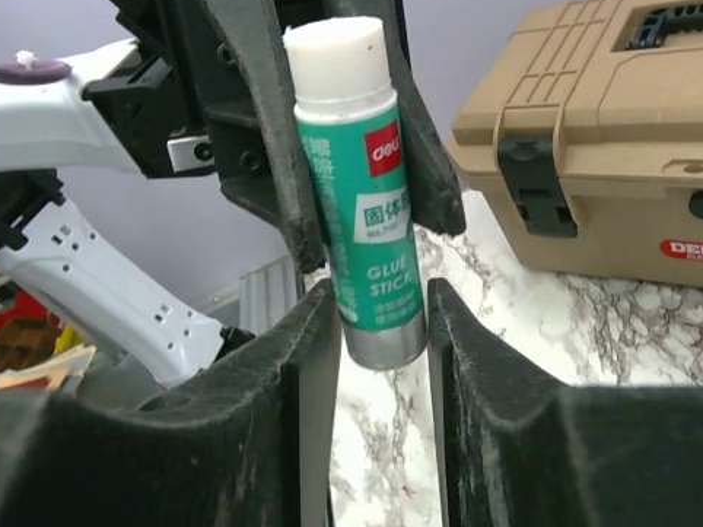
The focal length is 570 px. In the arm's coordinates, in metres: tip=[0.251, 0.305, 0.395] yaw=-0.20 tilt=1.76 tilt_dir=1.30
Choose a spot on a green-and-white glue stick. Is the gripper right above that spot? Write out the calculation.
Green-and-white glue stick: pixel (337, 57)
Spot straight below the gripper: (383, 290)
Gap right in the picture: about 0.020 m, ignoring height (the point only appears left of the landing spot because of the viewpoint)
Gap up in the picture: about -0.014 m, ignoring height (the point only appears above the landing spot because of the viewpoint)
Picture right, in the arm's axes = (cos(yaw), sin(yaw)) = (cos(-0.20), sin(-0.20)) = (0.980, -0.199)
Picture up, in the arm's axes = (-sin(yaw), cos(yaw)) = (0.199, 0.980)
Move = gap right * picture right + gap up * picture up = 0.020 * (0.980, -0.199) + (-0.014) * (0.199, 0.980) = (0.017, -0.018) m
Goal = tip + move = (0.251, 0.305) + (0.017, -0.018) = (0.268, 0.287) m
Distance to move = sqrt(0.017^2 + (-0.018)^2) = 0.025 m
Lined up (within 0.02 m)? 0.025 >= 0.02, so no
